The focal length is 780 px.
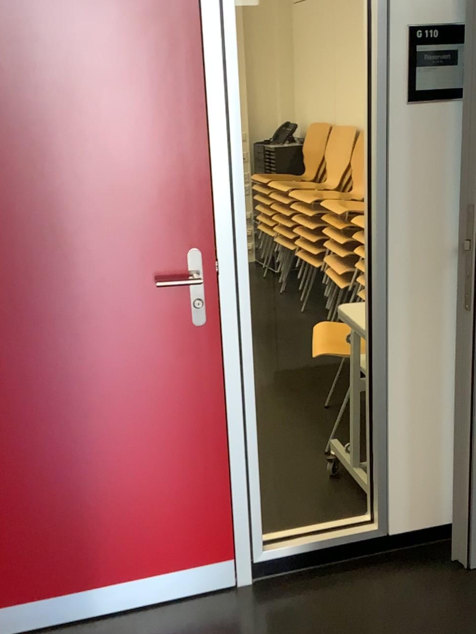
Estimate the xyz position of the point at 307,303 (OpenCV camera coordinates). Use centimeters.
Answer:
(43, -8, 474)

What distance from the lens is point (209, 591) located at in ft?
8.17

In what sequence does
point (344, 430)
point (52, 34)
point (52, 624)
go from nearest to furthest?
point (52, 34) → point (52, 624) → point (344, 430)

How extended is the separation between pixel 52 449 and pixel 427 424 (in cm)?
118

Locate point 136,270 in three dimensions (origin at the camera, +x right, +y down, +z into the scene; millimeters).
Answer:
(-281, -128, 2164)

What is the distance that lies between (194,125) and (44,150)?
0.40 meters

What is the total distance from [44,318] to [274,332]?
256 centimetres

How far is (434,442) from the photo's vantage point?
2562 mm

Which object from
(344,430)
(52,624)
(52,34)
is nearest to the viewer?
(52,34)

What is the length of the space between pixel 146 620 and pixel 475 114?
1800 mm

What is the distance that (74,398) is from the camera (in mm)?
2226

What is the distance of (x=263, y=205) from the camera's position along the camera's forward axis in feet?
14.4

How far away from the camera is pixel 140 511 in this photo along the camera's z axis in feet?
7.80

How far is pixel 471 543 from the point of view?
8.26 ft

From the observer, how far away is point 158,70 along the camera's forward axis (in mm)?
2025

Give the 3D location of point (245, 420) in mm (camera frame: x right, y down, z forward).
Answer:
(24, 313, 2365)

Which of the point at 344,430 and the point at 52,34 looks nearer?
the point at 52,34

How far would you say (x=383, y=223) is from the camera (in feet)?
7.55

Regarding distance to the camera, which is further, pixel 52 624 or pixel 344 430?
pixel 344 430

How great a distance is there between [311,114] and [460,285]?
173 cm

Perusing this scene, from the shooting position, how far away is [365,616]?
2343mm

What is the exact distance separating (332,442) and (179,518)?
0.97 m
